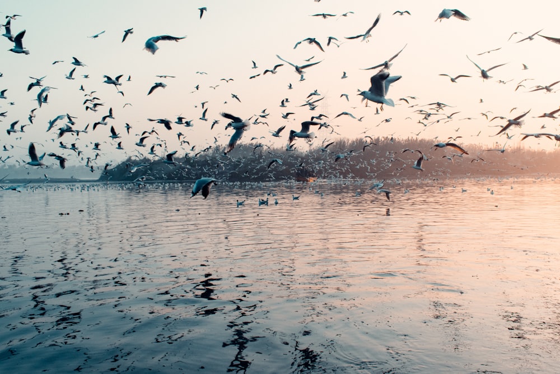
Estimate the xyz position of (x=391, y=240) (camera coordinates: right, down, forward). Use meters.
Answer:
(4.06, 1.93, 17.11)

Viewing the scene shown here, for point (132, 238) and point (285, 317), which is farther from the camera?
point (132, 238)

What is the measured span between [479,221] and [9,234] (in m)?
21.3

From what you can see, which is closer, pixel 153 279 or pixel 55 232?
pixel 153 279

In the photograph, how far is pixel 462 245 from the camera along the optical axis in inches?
628

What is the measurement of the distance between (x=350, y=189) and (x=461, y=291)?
39716 millimetres

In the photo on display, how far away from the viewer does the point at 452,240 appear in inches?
676

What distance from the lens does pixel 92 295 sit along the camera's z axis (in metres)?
10.4

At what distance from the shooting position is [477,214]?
25.5 meters

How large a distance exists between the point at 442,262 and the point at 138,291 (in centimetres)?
820

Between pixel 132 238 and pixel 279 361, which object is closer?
pixel 279 361

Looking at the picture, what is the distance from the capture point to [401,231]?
62.9ft

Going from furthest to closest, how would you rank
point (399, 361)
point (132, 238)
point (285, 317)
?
point (132, 238) → point (285, 317) → point (399, 361)

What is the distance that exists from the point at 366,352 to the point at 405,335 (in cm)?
100

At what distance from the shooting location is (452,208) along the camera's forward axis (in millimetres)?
28656

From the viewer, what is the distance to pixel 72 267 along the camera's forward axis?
13.2m

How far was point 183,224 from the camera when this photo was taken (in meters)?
23.2

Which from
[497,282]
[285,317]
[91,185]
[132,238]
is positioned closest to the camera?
[285,317]

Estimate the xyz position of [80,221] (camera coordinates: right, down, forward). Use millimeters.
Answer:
(-10647, 1852, 25109)

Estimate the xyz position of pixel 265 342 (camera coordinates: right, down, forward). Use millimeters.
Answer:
(-240, 2520, 7621)

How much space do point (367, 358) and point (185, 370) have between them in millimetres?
2659

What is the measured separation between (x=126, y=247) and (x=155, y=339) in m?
9.39

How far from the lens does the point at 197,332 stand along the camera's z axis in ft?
26.7
